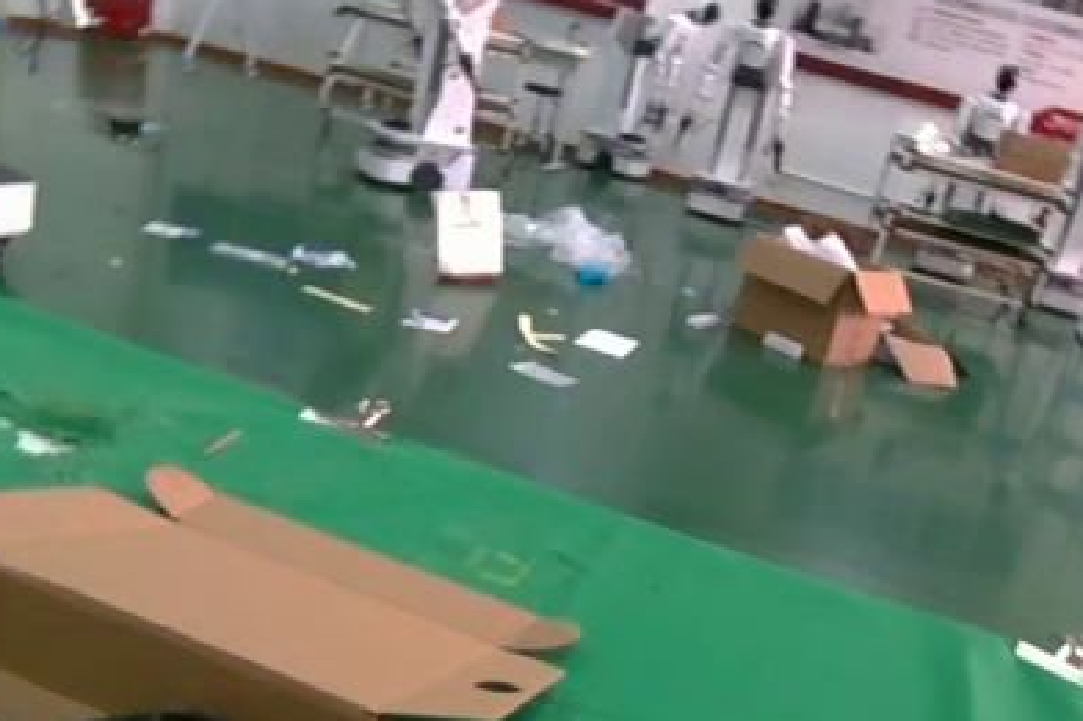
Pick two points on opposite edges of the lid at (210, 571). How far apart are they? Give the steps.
Actual size ≈ 31.5 cm
Opposite edges: (0, 492), (538, 695)
Apparent size = √((538 − 0)² + (695 − 492)²) = 575 px
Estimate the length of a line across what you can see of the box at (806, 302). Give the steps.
Actual size ≈ 58.4 cm
Opposite edges: (743, 284), (881, 325)
Apparent size = √((881 − 743)² + (325 − 284)²) = 144 px
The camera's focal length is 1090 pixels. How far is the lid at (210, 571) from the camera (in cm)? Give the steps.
Depth = focal length × actual size / apparent size = 1090 × 31.5 / 575 = 59.7 cm
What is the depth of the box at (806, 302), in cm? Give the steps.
Depth = focal length × actual size / apparent size = 1090 × 58.4 / 144 = 442.1 cm
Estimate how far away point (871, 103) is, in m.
6.245
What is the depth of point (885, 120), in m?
6.249
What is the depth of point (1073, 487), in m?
3.697
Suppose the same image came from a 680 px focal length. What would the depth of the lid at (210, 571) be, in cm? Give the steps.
Depth = focal length × actual size / apparent size = 680 × 31.5 / 575 = 37.3 cm
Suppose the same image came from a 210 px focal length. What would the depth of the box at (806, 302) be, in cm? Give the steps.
Depth = focal length × actual size / apparent size = 210 × 58.4 / 144 = 85.2 cm
